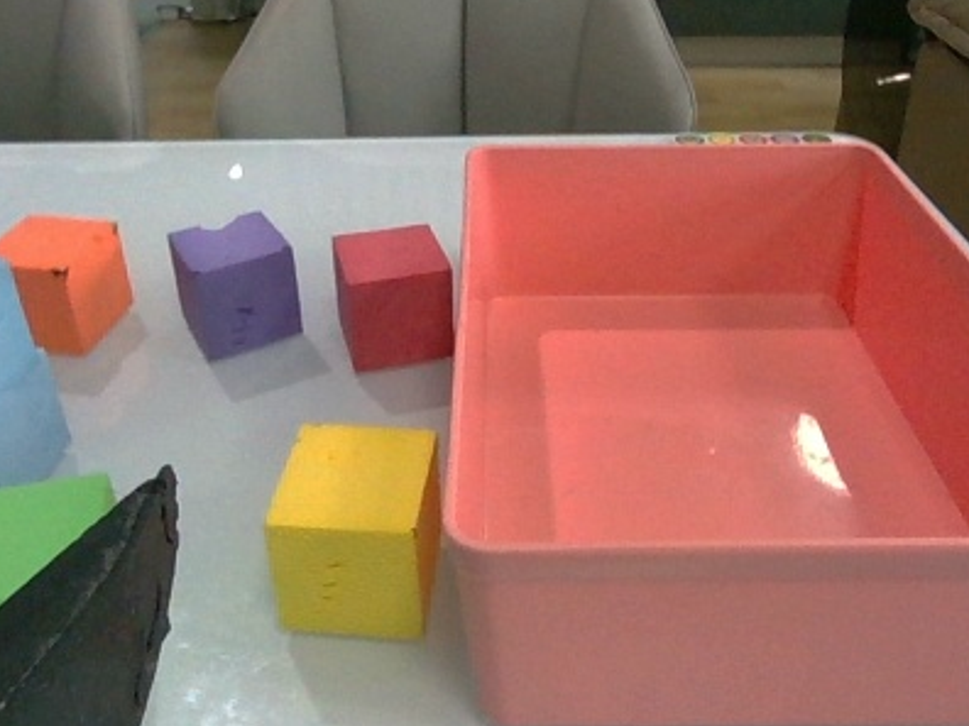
How far left or right should I steer the arm to line up with the pink bin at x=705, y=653?
A. 8 centimetres left
B. 8 centimetres right
Answer: B.
If the hand keeps moving straight where it points, how far until the fingertips are level with the pink bin?
A. 3 centimetres
B. 15 centimetres
C. 7 centimetres
Answer: B.
In image space from the wrist cam, does the gripper go up or down toward the pink bin?
A. up
B. down
Answer: B.
